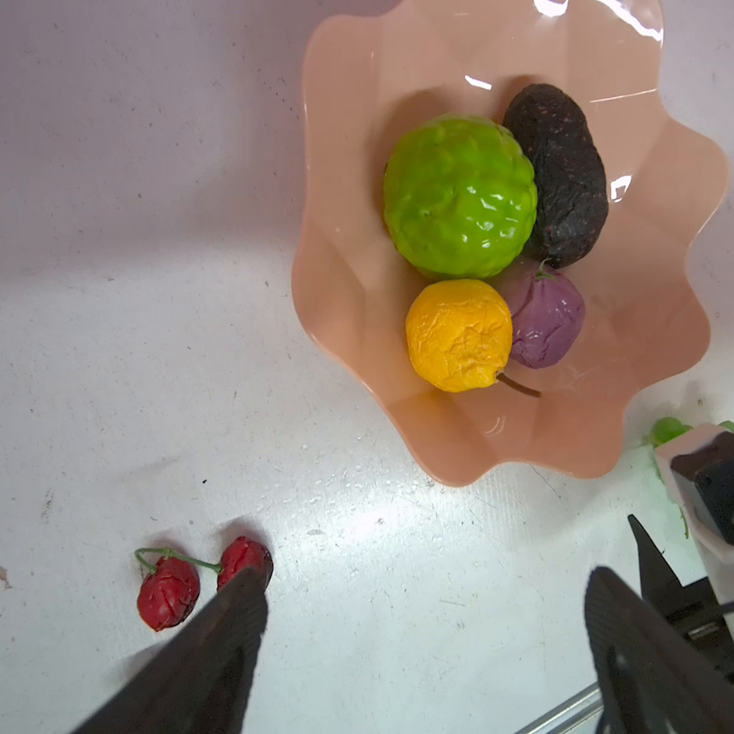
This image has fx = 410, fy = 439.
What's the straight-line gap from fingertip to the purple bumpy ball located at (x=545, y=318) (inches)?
6.1 in, roughly.

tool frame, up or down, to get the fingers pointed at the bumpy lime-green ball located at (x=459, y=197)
You'd move up.

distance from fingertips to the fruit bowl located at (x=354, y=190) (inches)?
6.8 in in a straight line.

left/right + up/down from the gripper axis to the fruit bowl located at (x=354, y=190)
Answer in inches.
Shift 1.2 in left and 2.6 in up.

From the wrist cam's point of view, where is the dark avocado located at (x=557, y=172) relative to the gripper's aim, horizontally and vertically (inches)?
I'd say 2.9 in right and 2.9 in up.

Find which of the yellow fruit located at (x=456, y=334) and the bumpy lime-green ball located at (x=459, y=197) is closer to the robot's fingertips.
Pretty sure it's the yellow fruit.

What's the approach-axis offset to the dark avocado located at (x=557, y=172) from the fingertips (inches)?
6.7 in along the approach axis.

